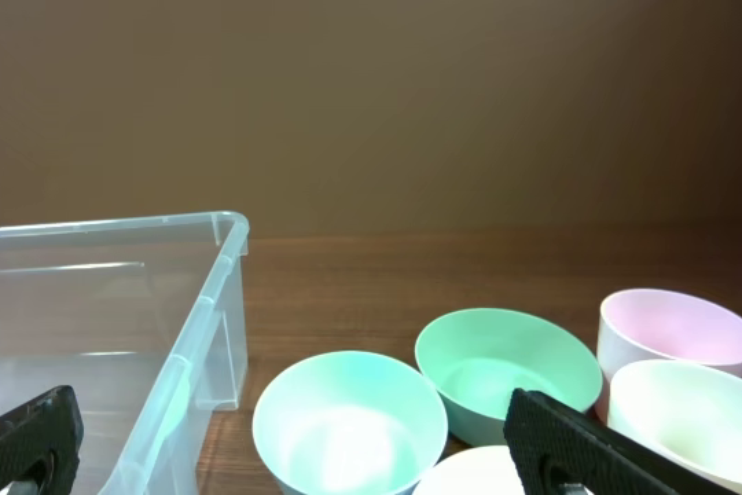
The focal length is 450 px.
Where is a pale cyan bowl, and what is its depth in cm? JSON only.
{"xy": [351, 420], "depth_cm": 32.5}
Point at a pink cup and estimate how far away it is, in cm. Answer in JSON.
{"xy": [673, 323], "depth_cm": 29.9}
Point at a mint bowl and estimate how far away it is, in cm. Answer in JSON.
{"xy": [509, 365], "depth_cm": 35.8}
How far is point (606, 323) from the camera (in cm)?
27.9
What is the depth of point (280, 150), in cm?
58.8
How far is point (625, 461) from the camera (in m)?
0.064
